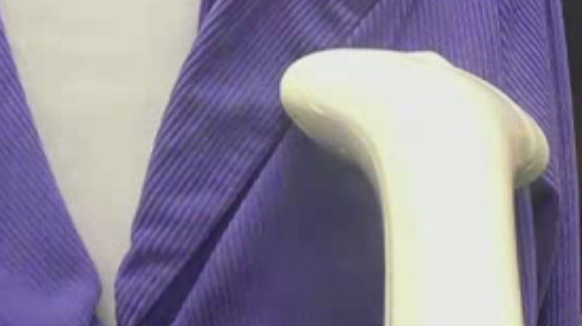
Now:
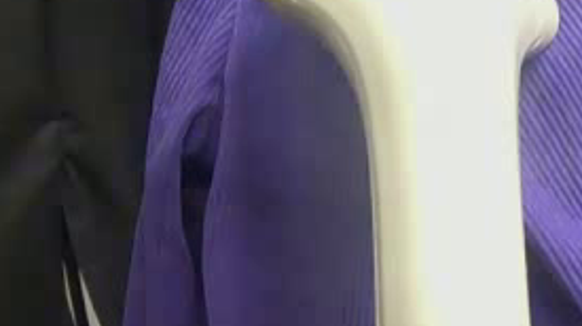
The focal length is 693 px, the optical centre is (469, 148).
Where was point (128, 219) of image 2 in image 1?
out of view
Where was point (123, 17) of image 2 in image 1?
out of view
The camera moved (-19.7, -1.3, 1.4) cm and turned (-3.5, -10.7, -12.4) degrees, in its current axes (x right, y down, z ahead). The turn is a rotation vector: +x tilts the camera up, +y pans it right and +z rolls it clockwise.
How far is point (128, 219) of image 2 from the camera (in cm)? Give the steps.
Match in image 1: out of view, so can't triangulate
Estimated depth ≈ 103.0 cm
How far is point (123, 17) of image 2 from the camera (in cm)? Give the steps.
Match in image 1: out of view, so can't triangulate
Estimated depth ≈ 97.0 cm
